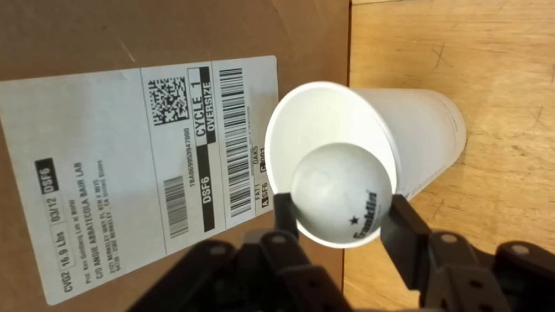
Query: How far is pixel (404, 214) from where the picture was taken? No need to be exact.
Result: ~0.15 meters
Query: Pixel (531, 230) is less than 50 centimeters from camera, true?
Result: Yes
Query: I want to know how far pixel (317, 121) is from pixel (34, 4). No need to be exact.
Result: ~0.16 meters
